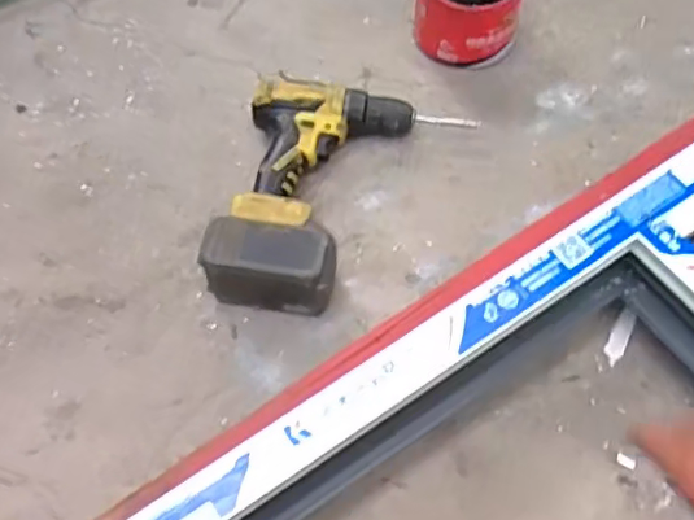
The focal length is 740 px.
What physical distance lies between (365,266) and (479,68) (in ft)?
0.838

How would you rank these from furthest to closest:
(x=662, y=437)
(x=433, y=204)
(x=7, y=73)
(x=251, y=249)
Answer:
1. (x=7, y=73)
2. (x=433, y=204)
3. (x=251, y=249)
4. (x=662, y=437)

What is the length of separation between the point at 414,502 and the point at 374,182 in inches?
11.63

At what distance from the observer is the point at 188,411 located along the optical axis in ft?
2.052

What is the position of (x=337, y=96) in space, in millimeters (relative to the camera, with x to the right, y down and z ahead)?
(-9, -153, 696)

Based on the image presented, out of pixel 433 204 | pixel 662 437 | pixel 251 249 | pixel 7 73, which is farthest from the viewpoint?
pixel 7 73

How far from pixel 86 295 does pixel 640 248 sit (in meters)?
0.474

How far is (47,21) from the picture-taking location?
79.9 centimetres

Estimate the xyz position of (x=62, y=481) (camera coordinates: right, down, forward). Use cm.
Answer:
(-23.2, 18.1, 60.5)

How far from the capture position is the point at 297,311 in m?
0.645

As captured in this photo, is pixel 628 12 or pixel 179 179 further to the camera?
pixel 628 12

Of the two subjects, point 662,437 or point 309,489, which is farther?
point 309,489

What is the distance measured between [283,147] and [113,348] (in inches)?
9.29

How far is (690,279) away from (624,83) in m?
0.275

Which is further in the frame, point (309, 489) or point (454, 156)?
point (454, 156)

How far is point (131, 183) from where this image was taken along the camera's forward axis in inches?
28.40

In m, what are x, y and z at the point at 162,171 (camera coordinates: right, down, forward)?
(-0.181, -0.087, 0.728)

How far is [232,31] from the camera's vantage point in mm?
791

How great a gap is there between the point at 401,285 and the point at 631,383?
209mm

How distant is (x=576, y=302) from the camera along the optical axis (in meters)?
0.613

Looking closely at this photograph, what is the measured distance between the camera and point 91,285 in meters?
0.676

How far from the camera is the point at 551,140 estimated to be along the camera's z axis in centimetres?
73.1

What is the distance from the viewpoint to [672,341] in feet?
1.952
